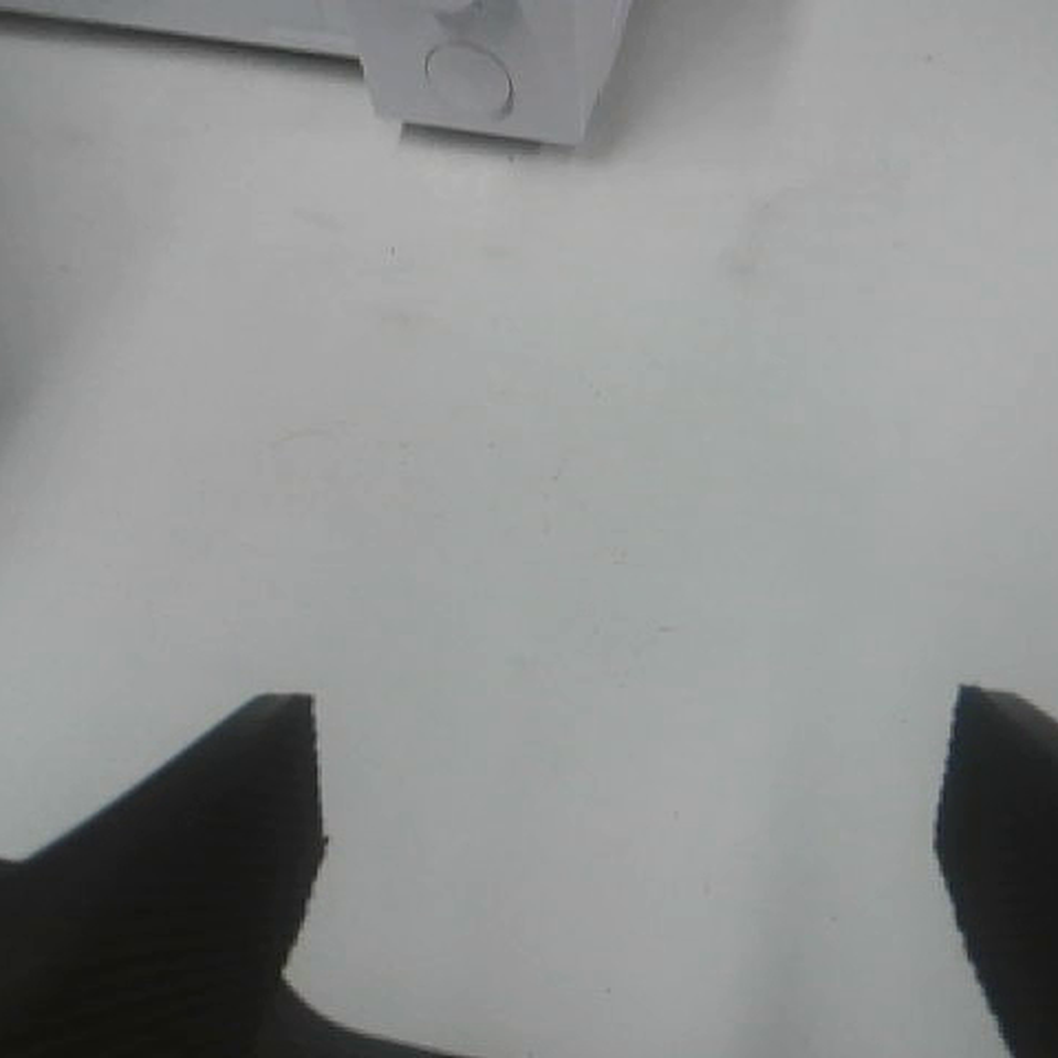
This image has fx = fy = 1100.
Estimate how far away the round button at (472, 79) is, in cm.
47.0
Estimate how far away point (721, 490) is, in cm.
40.6
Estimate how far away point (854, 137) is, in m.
0.493
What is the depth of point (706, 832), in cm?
34.9
